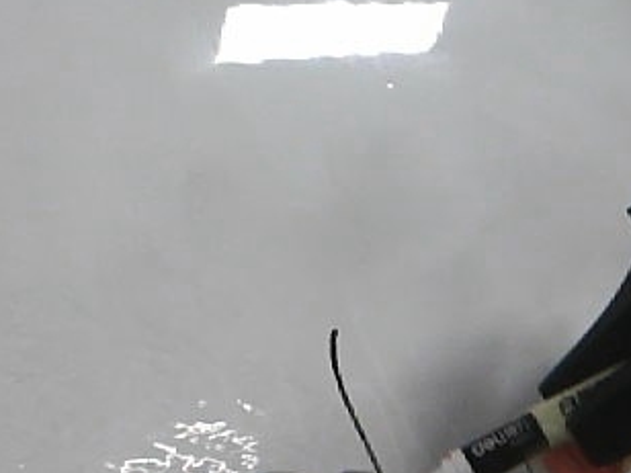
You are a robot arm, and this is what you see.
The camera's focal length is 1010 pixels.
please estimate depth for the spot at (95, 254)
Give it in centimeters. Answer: 30.1
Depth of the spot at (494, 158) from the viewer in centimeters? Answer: 45.8
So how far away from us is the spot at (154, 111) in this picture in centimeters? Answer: 33.5
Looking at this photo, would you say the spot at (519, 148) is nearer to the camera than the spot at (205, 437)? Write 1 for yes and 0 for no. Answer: 0
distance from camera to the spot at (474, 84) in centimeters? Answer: 46.7
